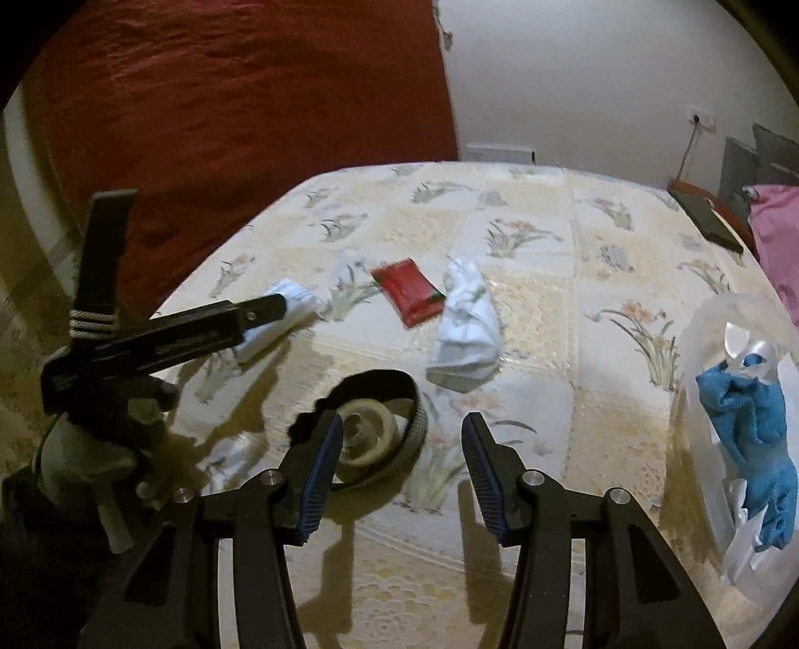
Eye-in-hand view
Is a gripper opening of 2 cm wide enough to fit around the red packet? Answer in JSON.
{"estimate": false}
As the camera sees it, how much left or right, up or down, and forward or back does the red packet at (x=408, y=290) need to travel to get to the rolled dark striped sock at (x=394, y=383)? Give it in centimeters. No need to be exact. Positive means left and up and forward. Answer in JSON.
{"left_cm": 1, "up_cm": -6, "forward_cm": -7}
